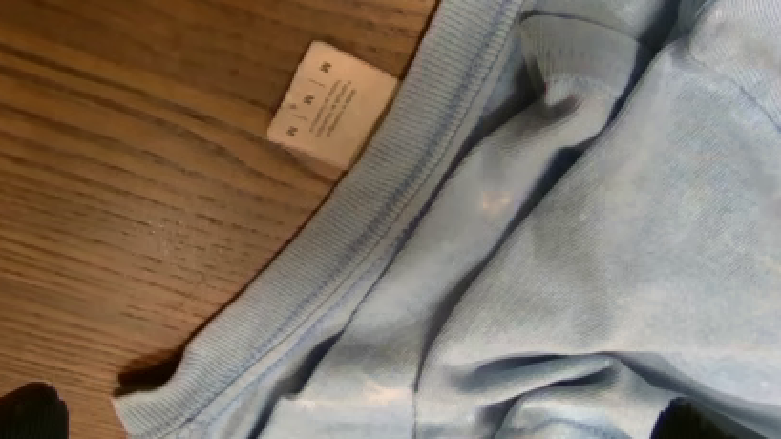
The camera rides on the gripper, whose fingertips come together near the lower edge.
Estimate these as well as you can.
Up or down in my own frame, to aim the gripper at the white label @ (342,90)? Up
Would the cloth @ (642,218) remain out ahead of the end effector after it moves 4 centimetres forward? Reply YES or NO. YES
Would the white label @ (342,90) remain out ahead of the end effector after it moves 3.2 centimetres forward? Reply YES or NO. YES
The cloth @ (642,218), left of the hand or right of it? Right
